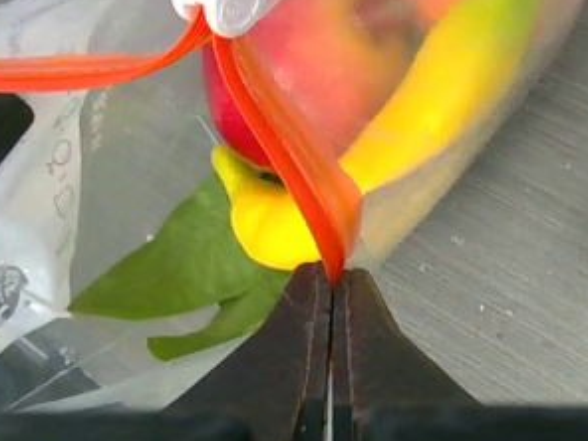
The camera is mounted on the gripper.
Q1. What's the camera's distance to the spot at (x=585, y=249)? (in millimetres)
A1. Roughly 342 millimetres.

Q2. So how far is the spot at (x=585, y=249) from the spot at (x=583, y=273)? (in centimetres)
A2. It comes to 1.1 centimetres.

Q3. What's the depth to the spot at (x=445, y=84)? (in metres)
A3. Depth: 0.267 metres.

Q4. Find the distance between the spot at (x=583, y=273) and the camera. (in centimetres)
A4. 34.3 centimetres from the camera.

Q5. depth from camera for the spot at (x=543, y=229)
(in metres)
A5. About 0.350 metres.

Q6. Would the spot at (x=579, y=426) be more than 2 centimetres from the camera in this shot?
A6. yes

